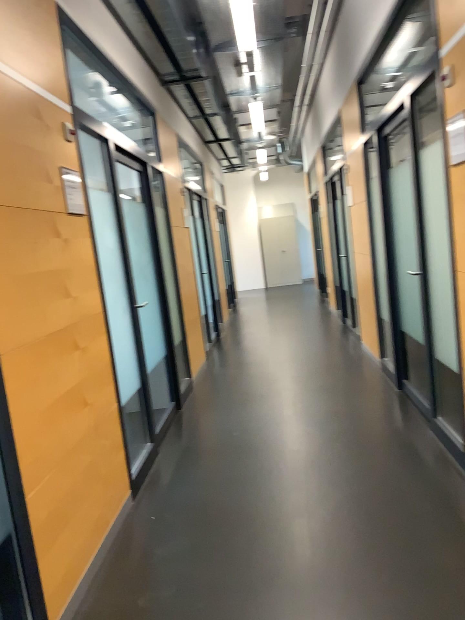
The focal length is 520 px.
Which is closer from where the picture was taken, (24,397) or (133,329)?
(24,397)

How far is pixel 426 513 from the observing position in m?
2.39

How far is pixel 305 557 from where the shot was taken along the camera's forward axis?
217cm

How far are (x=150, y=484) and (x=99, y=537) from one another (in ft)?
2.26

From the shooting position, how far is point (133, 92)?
416 centimetres

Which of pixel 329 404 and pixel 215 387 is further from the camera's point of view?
pixel 215 387

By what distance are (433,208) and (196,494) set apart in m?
2.05

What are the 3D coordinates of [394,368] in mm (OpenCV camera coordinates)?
(1314, 488, 4207)

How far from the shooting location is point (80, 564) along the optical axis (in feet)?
6.98

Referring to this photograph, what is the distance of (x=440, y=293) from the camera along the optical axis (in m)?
2.86

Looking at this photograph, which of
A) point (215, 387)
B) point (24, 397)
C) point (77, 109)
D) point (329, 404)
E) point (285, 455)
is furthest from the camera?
point (215, 387)

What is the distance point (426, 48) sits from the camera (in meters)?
2.74

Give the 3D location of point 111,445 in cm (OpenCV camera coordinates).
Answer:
(-62, 70, 264)

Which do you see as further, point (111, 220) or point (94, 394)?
point (111, 220)

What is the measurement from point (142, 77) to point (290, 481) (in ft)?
10.8

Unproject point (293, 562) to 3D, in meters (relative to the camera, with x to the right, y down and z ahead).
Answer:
(0.25, 1.05, 2.15)

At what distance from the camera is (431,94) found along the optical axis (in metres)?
2.82

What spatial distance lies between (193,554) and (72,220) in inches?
63.6

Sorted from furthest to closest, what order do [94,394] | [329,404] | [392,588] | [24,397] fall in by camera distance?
[329,404], [94,394], [392,588], [24,397]

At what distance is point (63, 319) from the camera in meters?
2.21

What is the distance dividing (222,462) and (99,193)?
5.86 ft

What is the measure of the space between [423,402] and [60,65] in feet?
9.50

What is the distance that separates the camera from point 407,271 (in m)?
3.73
